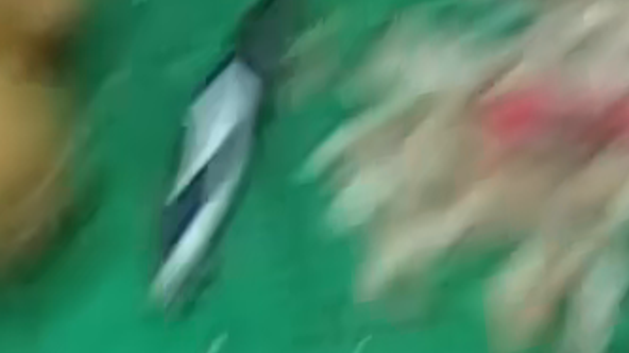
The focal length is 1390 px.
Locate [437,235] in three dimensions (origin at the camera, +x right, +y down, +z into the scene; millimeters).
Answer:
(45, 22, 515)

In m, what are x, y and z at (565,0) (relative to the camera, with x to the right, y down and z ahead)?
(0.103, -0.072, 0.575)

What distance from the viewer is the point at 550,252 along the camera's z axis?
0.50 meters

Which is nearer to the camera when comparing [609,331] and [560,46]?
[609,331]

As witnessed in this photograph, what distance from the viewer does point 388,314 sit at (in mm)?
497

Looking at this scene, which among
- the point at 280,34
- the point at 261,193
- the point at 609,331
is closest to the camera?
the point at 609,331

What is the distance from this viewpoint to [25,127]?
1.593ft

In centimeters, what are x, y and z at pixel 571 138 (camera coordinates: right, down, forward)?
(9.7, -1.4, 53.3)

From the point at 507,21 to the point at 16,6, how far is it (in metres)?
0.20

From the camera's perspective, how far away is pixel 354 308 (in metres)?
0.50

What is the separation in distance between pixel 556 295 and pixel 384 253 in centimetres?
6.4

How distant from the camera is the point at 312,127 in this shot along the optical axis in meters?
0.56

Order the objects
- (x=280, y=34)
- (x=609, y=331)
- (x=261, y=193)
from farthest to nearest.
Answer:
(x=280, y=34), (x=261, y=193), (x=609, y=331)

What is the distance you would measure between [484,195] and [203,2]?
0.18 meters

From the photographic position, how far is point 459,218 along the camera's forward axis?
0.52 meters

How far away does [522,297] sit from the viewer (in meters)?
0.49

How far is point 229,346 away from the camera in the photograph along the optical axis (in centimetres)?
49.4

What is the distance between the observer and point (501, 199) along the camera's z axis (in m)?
0.52

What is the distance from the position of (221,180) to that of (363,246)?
63 mm

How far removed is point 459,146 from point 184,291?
12.1cm

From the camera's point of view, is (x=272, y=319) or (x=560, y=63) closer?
(x=272, y=319)

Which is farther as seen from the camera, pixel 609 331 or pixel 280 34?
pixel 280 34

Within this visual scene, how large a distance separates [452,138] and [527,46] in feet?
0.19
